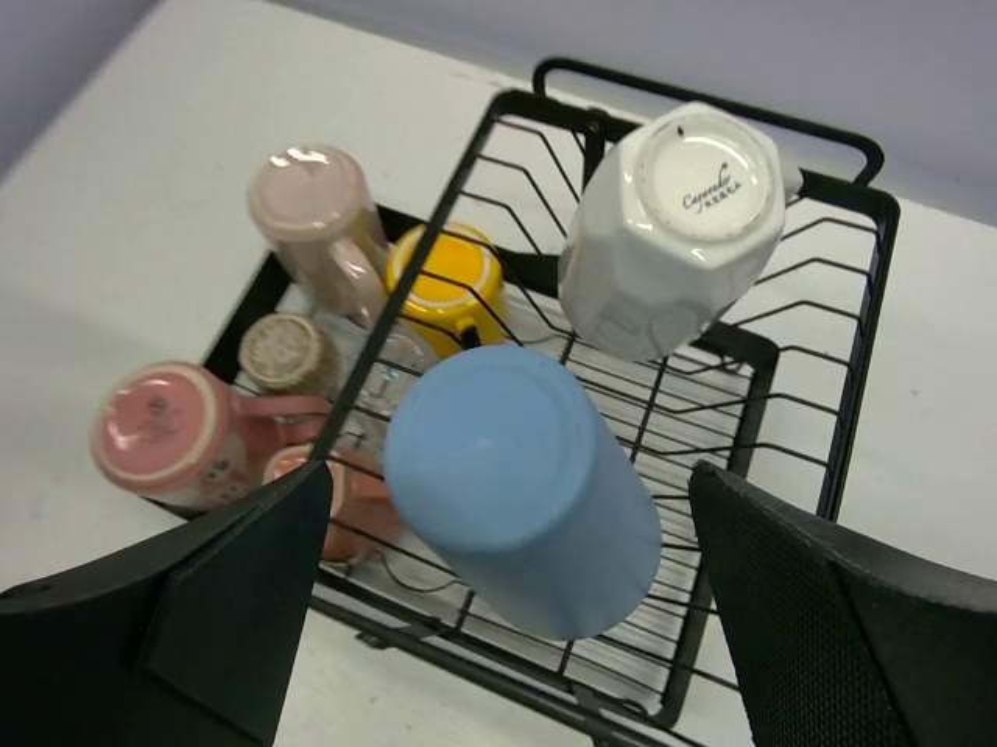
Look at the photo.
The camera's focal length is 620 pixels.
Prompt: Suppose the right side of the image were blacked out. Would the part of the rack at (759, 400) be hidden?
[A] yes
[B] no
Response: A

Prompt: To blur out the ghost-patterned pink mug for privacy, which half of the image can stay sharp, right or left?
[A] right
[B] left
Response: A

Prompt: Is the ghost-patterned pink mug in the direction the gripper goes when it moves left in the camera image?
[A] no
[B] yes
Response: B

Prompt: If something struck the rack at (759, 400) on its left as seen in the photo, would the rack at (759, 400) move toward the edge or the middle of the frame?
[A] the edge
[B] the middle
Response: A

